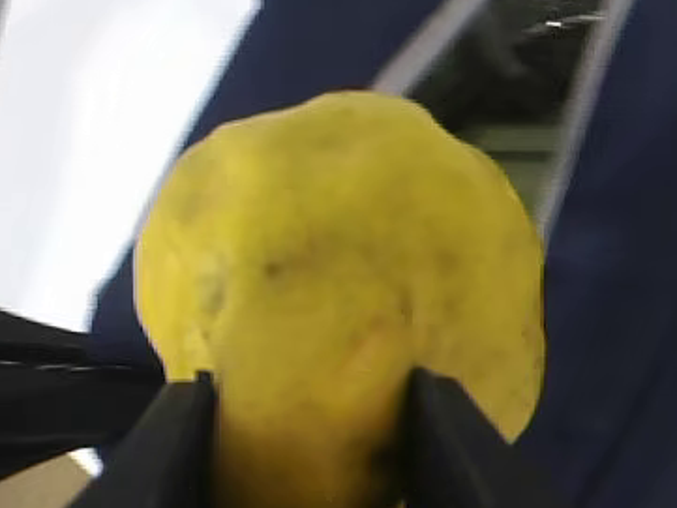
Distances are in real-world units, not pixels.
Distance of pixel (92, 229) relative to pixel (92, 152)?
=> about 5.5 cm
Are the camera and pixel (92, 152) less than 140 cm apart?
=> yes
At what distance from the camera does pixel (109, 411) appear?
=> about 26.0 cm
